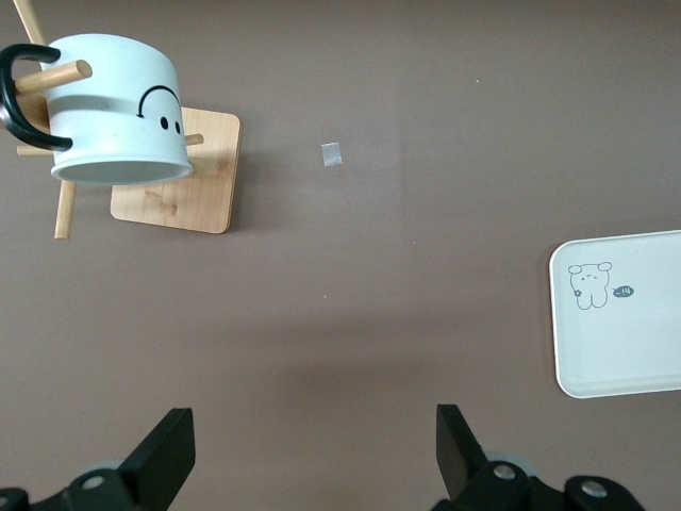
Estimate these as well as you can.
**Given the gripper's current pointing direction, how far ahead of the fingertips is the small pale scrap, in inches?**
About 15.9 inches.

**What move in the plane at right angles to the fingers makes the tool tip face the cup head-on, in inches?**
5.5 inches to the left / 5.4 inches up.

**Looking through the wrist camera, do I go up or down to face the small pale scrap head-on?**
Up.

